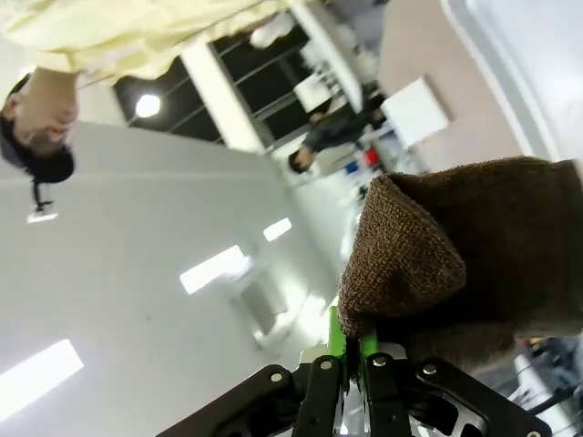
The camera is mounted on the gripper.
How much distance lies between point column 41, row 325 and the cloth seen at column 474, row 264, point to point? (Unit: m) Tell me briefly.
Around 1.76 m, point to point.
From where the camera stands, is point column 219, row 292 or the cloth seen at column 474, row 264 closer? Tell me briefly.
Should be the cloth seen at column 474, row 264.
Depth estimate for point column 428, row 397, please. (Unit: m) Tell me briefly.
Somewhere near 0.09 m.
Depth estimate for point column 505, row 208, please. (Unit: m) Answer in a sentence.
It's about 0.11 m away.
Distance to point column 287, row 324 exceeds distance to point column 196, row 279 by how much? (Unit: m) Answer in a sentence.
The gap is 1.02 m.
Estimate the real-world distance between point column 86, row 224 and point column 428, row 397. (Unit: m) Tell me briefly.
Close to 2.19 m.
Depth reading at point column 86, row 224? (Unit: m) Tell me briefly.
Depth: 1.84 m.
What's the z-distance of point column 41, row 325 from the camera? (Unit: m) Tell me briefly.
1.26 m from the camera.
